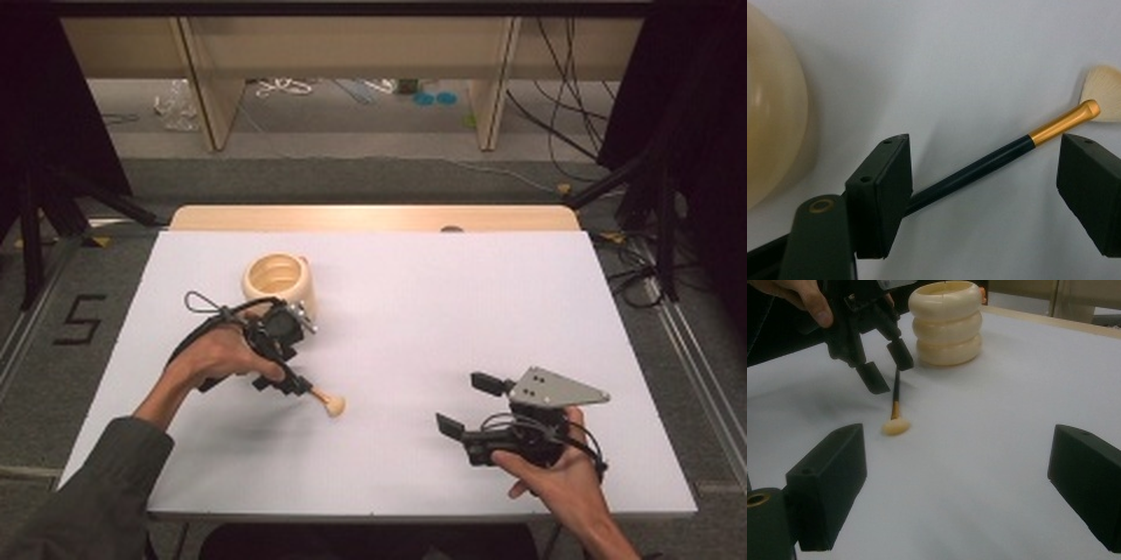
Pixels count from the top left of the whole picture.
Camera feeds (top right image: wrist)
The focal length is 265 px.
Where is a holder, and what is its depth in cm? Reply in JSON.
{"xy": [753, 121], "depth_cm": 8.9}
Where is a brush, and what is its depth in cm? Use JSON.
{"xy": [993, 162], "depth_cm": 12.5}
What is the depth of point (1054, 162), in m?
0.130
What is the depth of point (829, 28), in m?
0.129
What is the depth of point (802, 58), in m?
0.128
